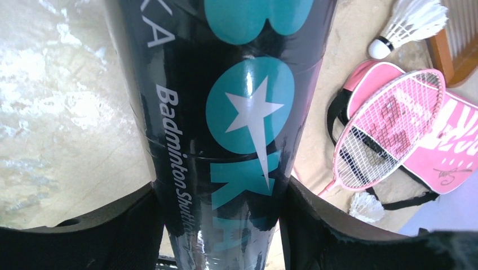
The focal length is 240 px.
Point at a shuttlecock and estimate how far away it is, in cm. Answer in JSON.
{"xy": [367, 211], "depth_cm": 51.5}
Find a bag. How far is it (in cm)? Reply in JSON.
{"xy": [440, 164], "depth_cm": 56.7}
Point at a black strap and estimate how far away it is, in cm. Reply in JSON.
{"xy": [337, 107], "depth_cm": 34.2}
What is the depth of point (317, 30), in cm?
7.0
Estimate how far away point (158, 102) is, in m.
0.072
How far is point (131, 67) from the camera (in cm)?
7.0
